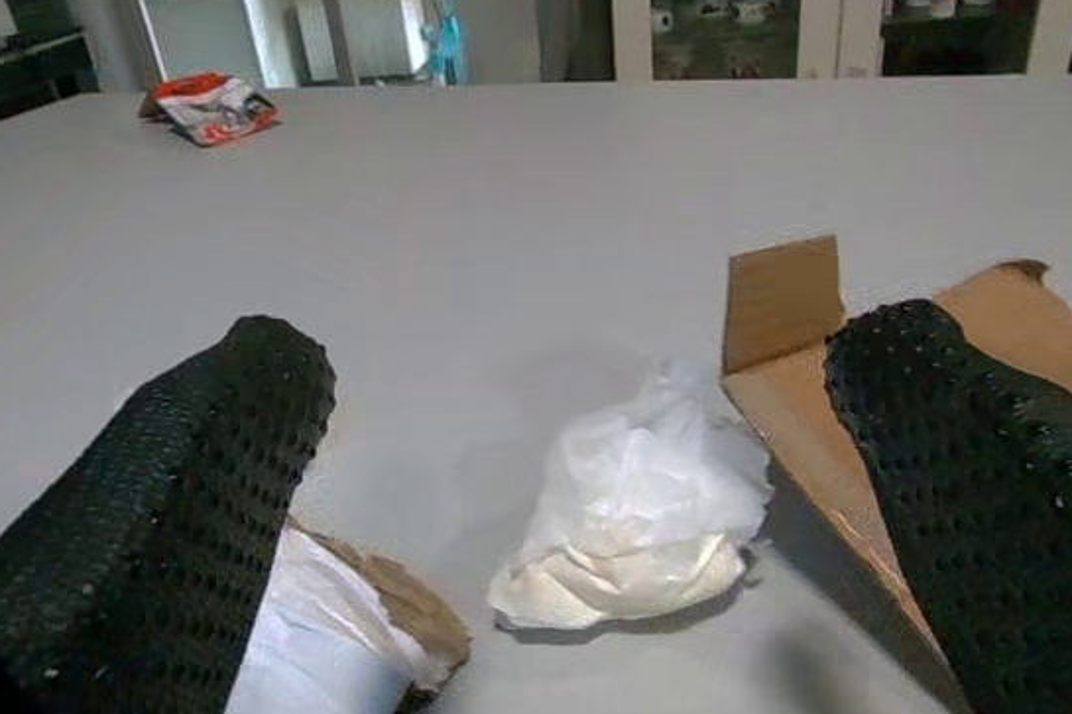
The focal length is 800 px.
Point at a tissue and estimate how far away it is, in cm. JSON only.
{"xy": [632, 504], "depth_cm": 16.9}
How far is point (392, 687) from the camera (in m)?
0.153
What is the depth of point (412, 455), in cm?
23.1
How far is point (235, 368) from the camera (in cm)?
7.9
